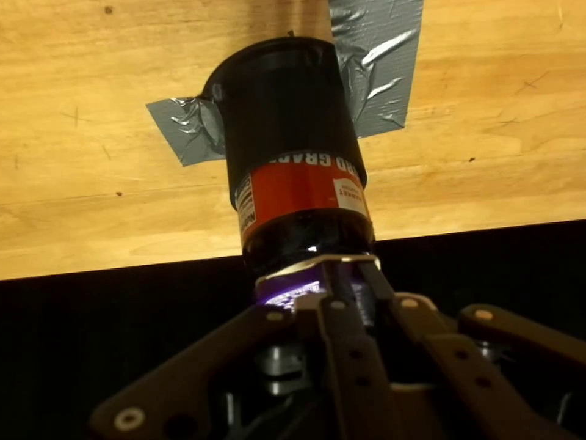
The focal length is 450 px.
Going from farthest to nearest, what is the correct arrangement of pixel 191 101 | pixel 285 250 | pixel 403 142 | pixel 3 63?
pixel 403 142 > pixel 191 101 > pixel 3 63 > pixel 285 250

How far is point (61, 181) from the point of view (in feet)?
1.083

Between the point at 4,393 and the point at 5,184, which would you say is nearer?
the point at 5,184

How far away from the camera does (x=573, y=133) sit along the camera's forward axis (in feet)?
1.234

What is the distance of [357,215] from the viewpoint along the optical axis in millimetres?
218

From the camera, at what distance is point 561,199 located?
0.494 metres

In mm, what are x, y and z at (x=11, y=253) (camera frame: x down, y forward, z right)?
(33, 424, -275)

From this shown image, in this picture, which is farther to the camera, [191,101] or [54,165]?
[54,165]

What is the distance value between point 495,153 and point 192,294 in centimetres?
47.6

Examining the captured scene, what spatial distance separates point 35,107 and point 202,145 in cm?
10.5

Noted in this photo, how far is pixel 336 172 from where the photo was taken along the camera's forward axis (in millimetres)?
225

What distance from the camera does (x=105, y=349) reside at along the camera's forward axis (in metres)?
0.644

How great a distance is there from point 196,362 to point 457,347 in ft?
0.191

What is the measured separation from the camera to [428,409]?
92 millimetres

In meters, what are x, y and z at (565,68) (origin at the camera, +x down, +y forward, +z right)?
(-0.098, 0.301, 0.175)

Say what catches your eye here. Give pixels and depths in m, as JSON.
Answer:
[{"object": "orange label", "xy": [303, 189], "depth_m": 0.214}]

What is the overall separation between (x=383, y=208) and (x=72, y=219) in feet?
0.957

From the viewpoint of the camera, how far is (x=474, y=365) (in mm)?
96
